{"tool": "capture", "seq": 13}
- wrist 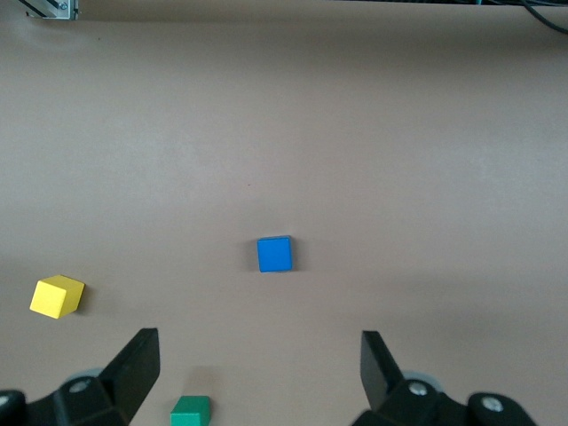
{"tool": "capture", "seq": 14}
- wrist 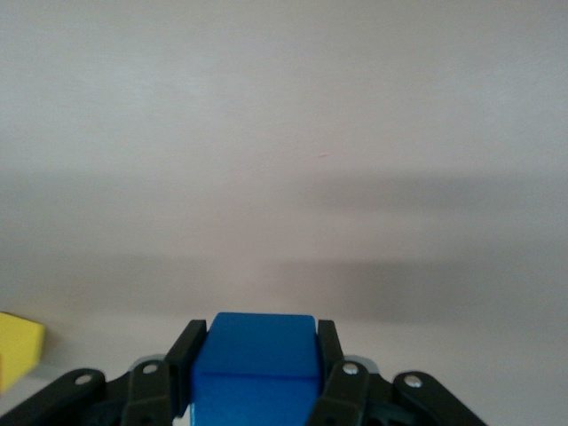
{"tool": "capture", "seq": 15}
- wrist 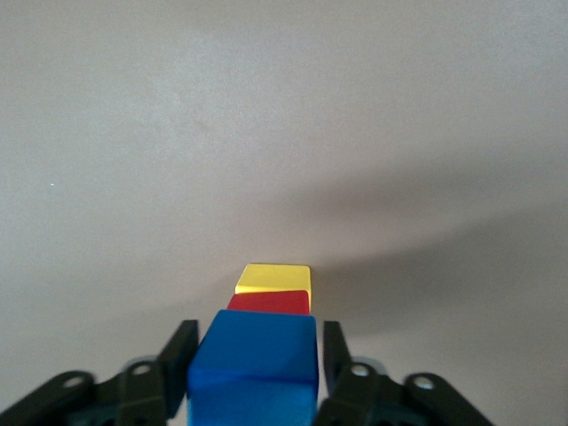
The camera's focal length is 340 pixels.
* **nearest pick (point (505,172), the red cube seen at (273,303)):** the red cube seen at (273,303)
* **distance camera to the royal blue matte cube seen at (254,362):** 0.129 m
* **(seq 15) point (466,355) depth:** 0.276 m
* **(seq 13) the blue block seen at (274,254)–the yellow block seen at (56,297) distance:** 0.354 m
